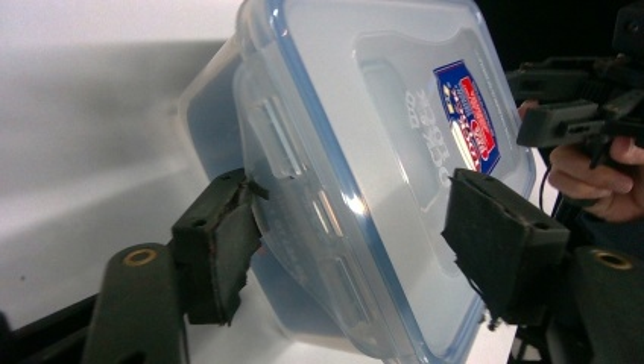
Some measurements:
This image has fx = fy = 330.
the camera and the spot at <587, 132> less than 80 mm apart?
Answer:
No
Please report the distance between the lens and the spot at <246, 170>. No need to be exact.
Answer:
Its depth is about 94 mm.
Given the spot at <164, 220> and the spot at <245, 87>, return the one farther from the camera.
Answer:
The spot at <164, 220> is further away.
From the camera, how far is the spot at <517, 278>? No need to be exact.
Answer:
Maybe 70 mm.
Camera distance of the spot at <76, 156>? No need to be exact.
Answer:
The depth is 111 mm.
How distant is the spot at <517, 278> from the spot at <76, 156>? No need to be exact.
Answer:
Estimated: 135 mm.
